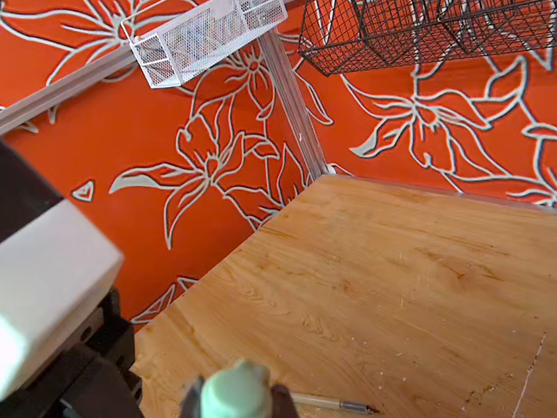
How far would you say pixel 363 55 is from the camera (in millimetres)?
695

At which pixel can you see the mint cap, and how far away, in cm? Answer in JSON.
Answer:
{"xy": [236, 410], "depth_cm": 7.5}

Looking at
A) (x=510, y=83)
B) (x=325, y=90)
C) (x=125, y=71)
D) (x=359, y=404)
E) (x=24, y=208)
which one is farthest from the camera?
(x=325, y=90)

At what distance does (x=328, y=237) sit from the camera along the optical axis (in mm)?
782

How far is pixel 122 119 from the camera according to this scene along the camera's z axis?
731 mm

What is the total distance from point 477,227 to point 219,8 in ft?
1.75

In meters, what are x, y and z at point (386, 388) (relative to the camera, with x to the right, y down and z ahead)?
(0.119, 0.188, 0.504)

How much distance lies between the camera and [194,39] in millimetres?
671

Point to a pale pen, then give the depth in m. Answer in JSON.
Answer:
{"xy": [332, 401], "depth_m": 0.509}

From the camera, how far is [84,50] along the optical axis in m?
0.67

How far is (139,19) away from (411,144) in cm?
54.7

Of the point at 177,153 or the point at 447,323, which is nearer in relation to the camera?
the point at 447,323

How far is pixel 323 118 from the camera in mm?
931

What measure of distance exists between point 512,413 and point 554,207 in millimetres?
337

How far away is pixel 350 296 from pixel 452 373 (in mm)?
180

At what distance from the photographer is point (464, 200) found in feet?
2.37

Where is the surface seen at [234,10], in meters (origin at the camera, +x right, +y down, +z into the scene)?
(-0.079, -0.324, 0.693)

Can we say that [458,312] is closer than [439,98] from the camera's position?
Yes

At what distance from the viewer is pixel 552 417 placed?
42.3cm
